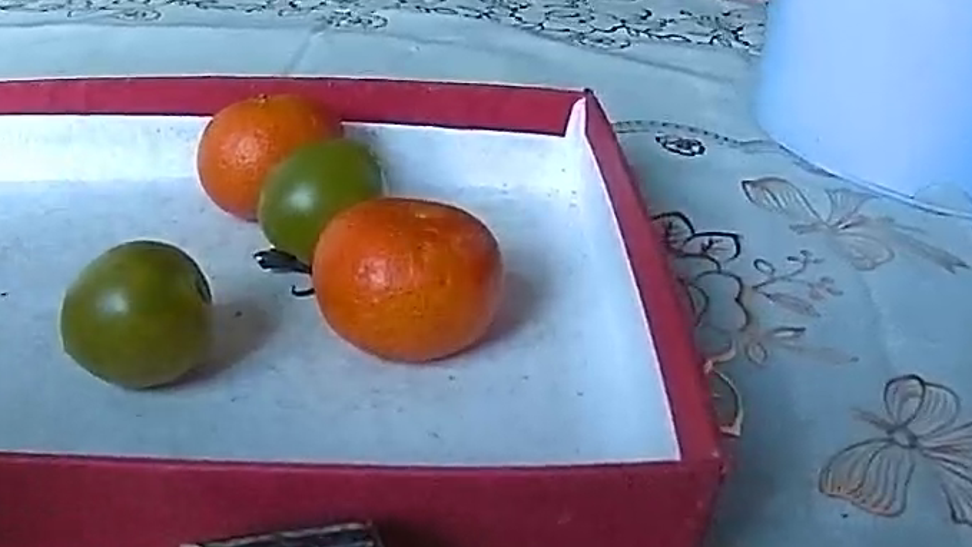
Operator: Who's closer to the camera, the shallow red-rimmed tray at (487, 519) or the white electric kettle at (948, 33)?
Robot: The shallow red-rimmed tray.
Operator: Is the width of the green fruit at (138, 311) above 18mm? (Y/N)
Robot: Y.
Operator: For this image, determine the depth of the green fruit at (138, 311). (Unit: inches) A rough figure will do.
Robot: 9in.
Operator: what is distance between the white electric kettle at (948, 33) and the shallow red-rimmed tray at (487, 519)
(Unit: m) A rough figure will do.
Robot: 0.29m.
